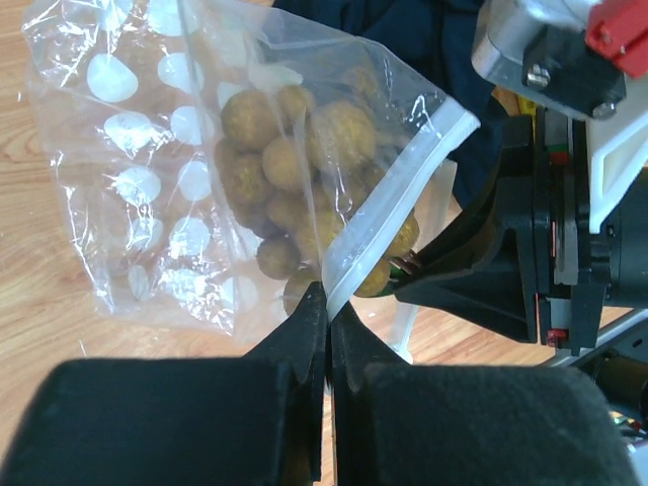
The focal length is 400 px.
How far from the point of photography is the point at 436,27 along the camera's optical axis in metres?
0.335

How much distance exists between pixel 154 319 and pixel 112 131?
0.148m

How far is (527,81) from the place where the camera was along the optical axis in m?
0.104

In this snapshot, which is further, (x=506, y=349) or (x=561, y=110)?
(x=506, y=349)

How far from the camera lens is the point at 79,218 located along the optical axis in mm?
300

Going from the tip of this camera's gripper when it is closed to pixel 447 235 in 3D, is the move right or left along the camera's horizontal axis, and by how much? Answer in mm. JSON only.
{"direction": "right", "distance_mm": 62}

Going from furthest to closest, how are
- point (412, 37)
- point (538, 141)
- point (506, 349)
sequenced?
point (506, 349), point (412, 37), point (538, 141)

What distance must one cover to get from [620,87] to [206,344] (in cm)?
32.3

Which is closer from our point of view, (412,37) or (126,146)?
(126,146)

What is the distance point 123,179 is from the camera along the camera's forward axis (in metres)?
0.294

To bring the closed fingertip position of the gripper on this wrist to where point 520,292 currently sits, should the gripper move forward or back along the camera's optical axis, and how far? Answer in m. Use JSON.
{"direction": "forward", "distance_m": 0.034}

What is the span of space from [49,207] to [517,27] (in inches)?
13.10

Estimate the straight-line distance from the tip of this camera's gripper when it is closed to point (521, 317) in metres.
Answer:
0.101

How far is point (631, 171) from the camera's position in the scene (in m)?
0.114

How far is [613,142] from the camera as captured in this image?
0.111 metres

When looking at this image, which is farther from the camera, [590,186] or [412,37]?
[412,37]

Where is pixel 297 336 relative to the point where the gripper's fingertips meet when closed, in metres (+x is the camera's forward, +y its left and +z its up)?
(-0.054, 0.007, -0.003)

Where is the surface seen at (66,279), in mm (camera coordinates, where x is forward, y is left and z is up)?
(306, 206, -26)

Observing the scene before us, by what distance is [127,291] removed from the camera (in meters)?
0.305

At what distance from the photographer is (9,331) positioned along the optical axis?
0.973ft

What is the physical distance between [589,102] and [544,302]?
89 mm

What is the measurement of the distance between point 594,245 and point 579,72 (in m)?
0.054

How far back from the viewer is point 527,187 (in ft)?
0.453

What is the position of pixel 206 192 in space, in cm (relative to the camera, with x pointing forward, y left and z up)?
(28.5, 9.0, 3.9)

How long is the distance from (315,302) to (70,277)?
0.271 meters

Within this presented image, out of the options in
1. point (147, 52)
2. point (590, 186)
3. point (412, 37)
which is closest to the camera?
point (590, 186)

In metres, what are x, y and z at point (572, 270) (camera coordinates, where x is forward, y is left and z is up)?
(0.123, -0.076, -0.008)
